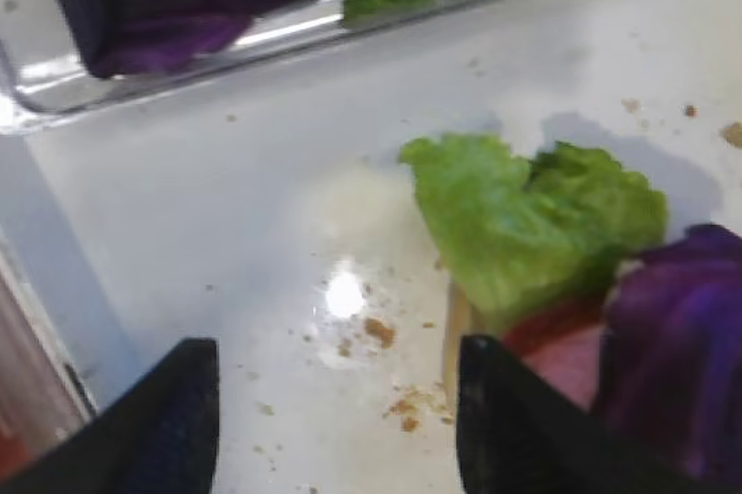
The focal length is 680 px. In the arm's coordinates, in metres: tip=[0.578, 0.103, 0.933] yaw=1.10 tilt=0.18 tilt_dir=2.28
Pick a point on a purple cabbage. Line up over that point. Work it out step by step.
Purple cabbage: at (688, 344)
Where the gripper would land: (314, 258)
Offset right in the picture ~ 0.084 m
Offset up in the picture ~ -0.008 m
Picture right, in the arm's axes = (cos(yaw), sin(yaw)) = (cos(1.10), sin(1.10)) = (0.454, 0.891)
Picture up, in the arm's axes = (-sin(yaw), cos(yaw)) = (-0.891, 0.454)
Move = offset right * picture right + offset up * picture up = 0.084 * (0.454, 0.891) + (-0.008) * (-0.891, 0.454) = (0.045, 0.071) m
Target = tip + move = (0.578, 0.103) + (0.045, 0.071) = (0.623, 0.174) m
Length of the move = sqrt(0.045**2 + 0.071**2) = 0.084 m
Already lined up (within 0.02 m)? 0.084 >= 0.02, so no
